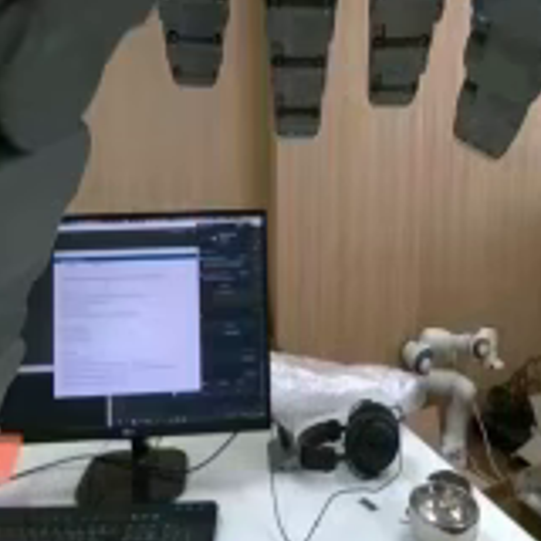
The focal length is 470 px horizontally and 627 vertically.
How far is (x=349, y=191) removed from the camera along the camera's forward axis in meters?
2.556

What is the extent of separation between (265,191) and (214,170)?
0.299 meters

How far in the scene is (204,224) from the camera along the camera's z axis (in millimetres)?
917

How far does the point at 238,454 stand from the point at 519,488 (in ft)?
5.193

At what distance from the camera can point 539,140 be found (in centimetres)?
294.0

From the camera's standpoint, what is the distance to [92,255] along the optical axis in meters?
0.892

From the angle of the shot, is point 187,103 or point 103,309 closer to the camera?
point 103,309

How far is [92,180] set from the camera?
246.3 centimetres

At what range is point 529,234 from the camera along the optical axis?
2951mm

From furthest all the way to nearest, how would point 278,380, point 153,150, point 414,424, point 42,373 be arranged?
point 153,150 > point 414,424 > point 278,380 > point 42,373

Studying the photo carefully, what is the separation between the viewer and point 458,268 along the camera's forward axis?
2827 mm

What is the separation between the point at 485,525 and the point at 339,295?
5.900ft

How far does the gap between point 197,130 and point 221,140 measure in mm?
136

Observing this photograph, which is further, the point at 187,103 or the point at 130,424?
the point at 187,103

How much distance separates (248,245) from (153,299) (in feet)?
0.658

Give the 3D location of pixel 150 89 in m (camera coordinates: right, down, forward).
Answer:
(-0.647, -0.733, 2.501)

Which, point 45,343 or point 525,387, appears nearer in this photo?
point 45,343

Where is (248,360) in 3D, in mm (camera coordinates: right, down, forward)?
(-43, 133, 910)

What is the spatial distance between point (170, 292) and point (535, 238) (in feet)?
9.221

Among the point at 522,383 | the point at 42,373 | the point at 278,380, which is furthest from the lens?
the point at 522,383

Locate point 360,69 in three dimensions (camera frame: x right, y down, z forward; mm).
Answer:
(486, -823, 2523)

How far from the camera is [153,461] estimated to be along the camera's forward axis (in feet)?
3.099

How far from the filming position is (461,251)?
2.828 meters
